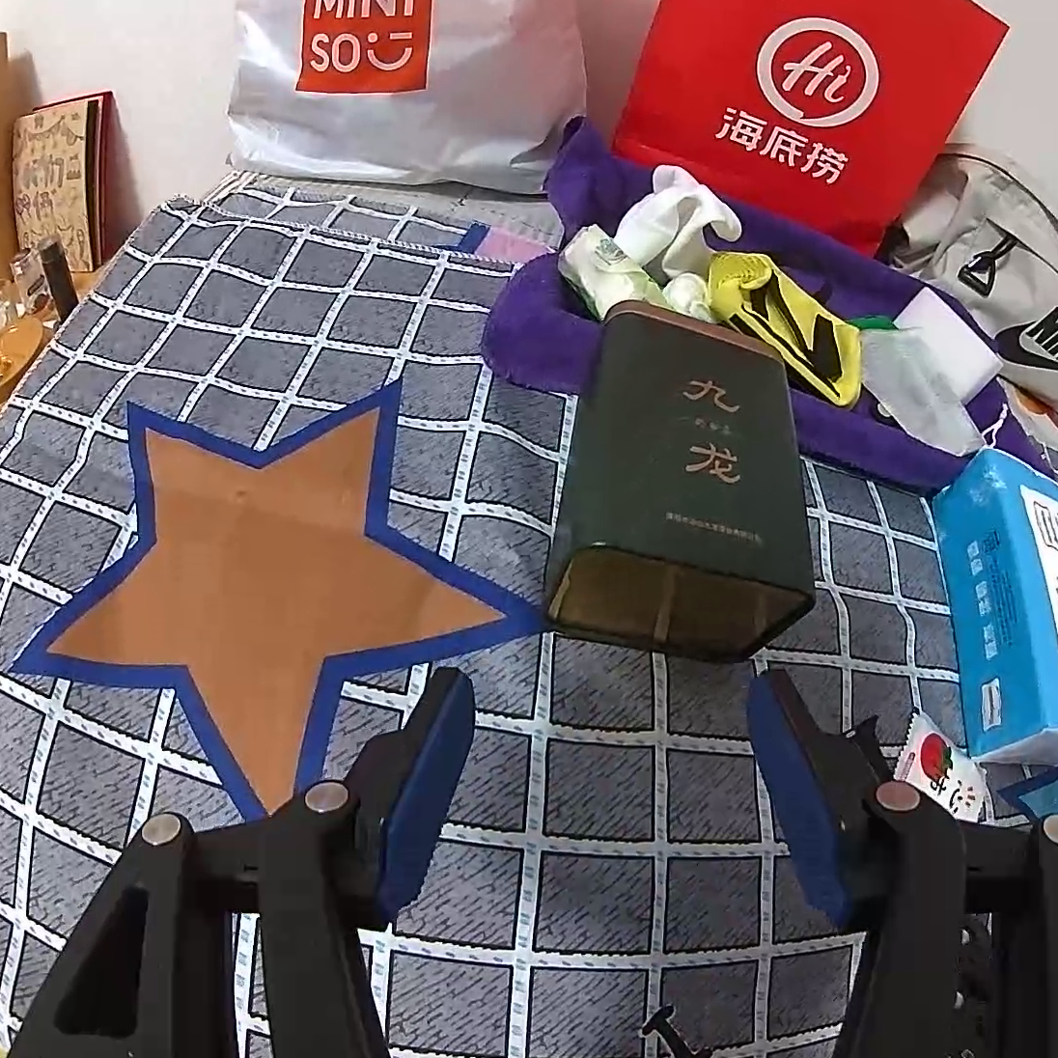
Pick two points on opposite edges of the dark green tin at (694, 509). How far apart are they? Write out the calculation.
Physical span ~ 13.2 cm
Edge pixels: (667, 655), (728, 331)
Apparent span = sqrt((728 - 667)**2 + (655 - 331)**2) = 330 px
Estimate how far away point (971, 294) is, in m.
0.411
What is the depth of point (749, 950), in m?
0.165
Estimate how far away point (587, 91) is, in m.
0.332
